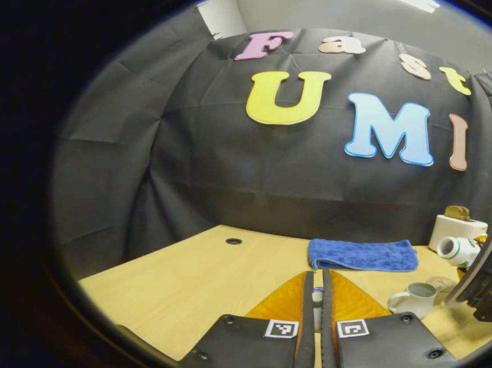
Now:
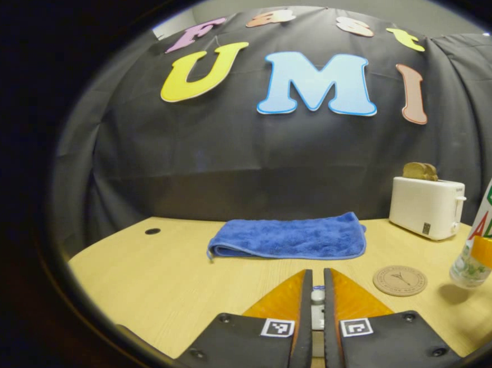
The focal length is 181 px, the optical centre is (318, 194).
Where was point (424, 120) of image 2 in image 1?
[464, 167]
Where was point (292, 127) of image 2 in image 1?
[371, 170]
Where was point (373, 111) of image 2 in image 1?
[431, 162]
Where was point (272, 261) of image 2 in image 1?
[359, 272]
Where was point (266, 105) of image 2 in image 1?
[352, 147]
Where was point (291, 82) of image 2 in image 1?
[371, 128]
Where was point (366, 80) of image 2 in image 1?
[428, 131]
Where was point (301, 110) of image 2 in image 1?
[379, 155]
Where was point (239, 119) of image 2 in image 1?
[327, 155]
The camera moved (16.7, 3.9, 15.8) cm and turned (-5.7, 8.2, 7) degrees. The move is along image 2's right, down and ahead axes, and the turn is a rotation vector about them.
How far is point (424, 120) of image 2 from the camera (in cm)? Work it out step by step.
In image 1: (464, 167)
Lens distortion: too large to triangulate
Estimated depth ≈ 57.4 cm
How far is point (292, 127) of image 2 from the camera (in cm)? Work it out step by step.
In image 1: (371, 170)
Lens distortion: too large to triangulate
Estimated depth ≈ 50.7 cm
